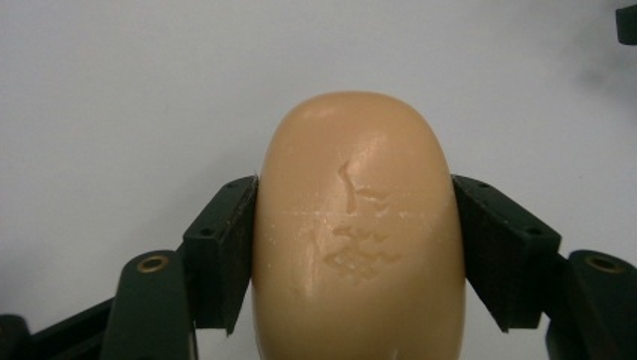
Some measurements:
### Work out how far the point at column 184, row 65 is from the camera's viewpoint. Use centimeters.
Around 22.2 cm

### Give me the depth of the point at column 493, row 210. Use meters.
Around 0.078 m

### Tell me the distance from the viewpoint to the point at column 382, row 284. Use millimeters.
Around 74 mm

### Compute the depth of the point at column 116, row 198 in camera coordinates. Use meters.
Around 0.179 m

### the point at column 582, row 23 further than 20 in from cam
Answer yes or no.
No

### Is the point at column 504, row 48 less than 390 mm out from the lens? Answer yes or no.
Yes

